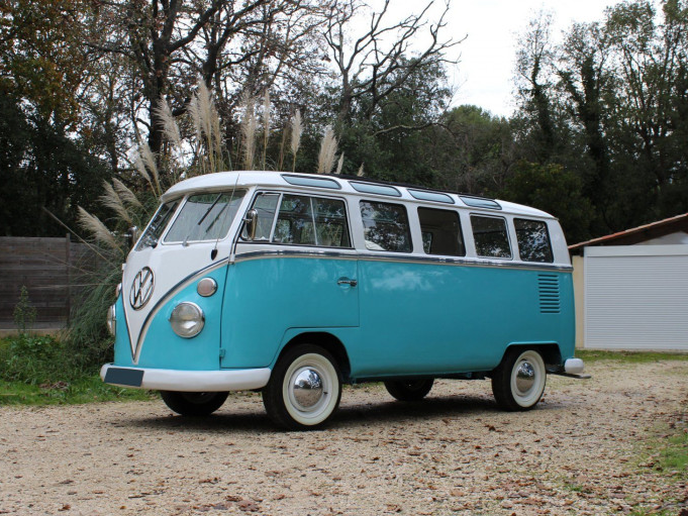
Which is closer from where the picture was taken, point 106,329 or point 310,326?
point 310,326

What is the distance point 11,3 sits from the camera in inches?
995

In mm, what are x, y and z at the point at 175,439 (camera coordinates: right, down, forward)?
(-1517, 1636, 7811)

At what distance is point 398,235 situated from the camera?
9365mm

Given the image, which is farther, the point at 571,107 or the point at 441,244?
the point at 571,107

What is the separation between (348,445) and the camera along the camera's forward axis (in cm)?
758

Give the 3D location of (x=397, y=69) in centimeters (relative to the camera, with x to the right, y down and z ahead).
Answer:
(221, -781, 3572)

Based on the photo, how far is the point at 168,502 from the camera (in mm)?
5486

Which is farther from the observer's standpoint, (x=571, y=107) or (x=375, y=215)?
(x=571, y=107)

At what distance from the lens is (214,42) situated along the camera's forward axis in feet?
87.4

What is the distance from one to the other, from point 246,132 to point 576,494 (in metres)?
8.13

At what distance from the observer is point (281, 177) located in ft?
27.8

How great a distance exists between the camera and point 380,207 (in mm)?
9260

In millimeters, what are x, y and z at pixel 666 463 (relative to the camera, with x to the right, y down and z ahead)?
(2479, 1585, 6605)

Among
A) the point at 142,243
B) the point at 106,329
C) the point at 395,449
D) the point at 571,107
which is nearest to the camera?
the point at 395,449

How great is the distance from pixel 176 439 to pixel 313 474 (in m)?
1.97

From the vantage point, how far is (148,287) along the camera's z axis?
829cm

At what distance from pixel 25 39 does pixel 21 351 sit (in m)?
15.9

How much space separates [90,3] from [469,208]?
57.3ft

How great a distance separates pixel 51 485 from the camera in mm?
6020

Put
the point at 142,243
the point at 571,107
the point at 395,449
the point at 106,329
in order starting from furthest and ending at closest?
the point at 571,107 → the point at 106,329 → the point at 142,243 → the point at 395,449

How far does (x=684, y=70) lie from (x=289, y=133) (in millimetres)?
28390

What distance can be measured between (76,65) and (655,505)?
2334 centimetres
